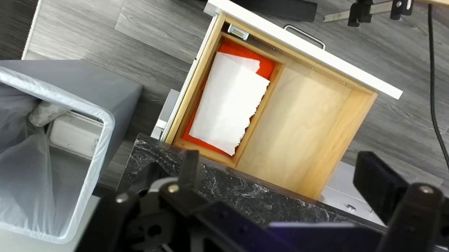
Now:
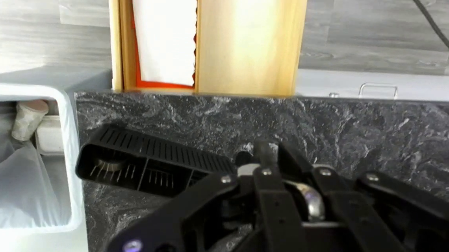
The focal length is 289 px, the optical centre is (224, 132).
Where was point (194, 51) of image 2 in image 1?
[246, 128]
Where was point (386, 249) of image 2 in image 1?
on the gripper
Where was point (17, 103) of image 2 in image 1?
hidden
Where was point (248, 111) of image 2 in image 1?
[279, 205]
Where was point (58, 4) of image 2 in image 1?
[120, 12]
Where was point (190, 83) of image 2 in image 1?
[231, 153]
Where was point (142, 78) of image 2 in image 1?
[190, 133]
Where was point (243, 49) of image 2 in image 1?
[286, 139]
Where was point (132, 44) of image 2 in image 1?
[195, 103]
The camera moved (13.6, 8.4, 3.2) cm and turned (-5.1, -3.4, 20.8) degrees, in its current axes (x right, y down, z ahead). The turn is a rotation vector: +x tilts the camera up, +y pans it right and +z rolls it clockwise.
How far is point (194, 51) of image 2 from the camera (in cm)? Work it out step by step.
Match in image 1: (246, 128)
Lens distortion: small
Corrected for the turn = (246, 128) rotated by (5.1, 3.4, -20.8) degrees = (256, 92)
Disparity in x = 256 - 194 = 62 px
Pixels from centre = 256 - 224 = 32 px
Depth = (focal length * move right - pixels from centre * move ahead) / disparity = (289 * 13.6 - 32 * 3.2) / 62 = (3930.4 - 102.4) / 62 = 3828 / 62 = 61.7 cm
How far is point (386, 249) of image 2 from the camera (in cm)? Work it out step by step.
Match in image 1: it moves with the camera, so can't triangulate
Depth by eye ~ 7.5 cm
